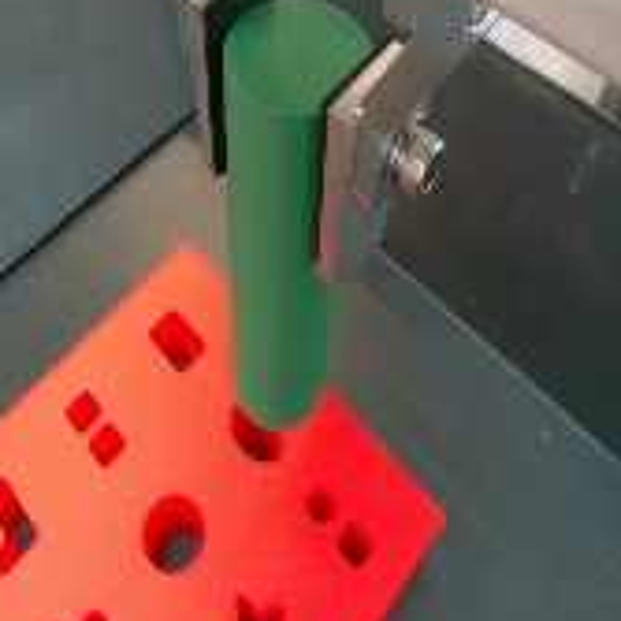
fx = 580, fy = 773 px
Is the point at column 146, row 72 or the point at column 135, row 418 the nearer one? the point at column 135, row 418
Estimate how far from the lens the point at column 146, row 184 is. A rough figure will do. 510 millimeters
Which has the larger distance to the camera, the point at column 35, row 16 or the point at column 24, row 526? the point at column 35, row 16
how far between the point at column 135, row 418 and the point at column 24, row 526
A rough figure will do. 93 millimeters
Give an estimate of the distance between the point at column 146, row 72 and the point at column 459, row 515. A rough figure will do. 390 millimeters
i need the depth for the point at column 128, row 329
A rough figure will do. 385 millimeters
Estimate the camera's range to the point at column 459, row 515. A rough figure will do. 398 millimeters
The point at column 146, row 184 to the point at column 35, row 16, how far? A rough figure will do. 140 millimeters
